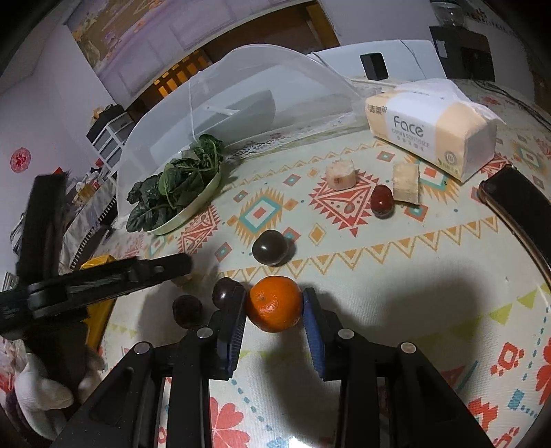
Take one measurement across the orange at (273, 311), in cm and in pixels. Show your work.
Physical span ≈ 3.2 cm
Endpoints: (272, 332), (276, 275)
Apparent span = √((276 - 272)² + (332 - 275)²) = 57 px
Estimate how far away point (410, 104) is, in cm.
14.3
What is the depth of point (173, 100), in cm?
38.3
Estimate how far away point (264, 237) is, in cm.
16.4
